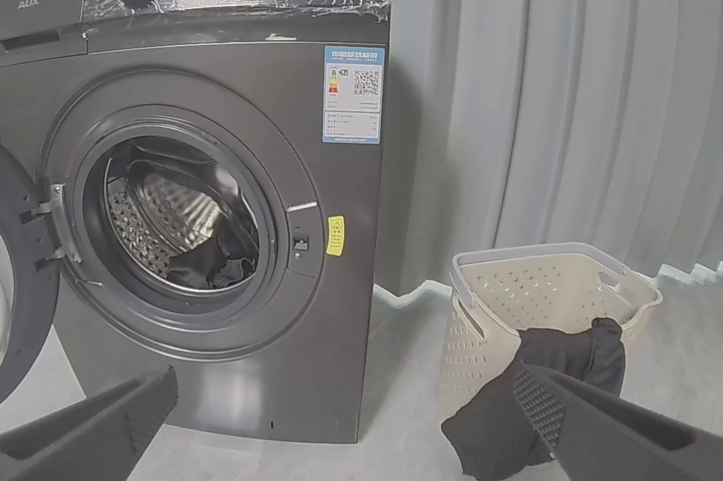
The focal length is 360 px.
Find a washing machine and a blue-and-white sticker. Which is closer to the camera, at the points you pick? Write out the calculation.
Washing machine: at (298, 354), depth ≈ 53.5 cm
Blue-and-white sticker: at (354, 94), depth ≈ 40.5 cm
Depths: 40.5 < 53.5
Closer: blue-and-white sticker
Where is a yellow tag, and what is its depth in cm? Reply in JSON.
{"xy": [334, 234], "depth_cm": 46.3}
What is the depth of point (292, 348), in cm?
53.0
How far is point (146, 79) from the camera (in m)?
0.410
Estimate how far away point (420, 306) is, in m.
1.090
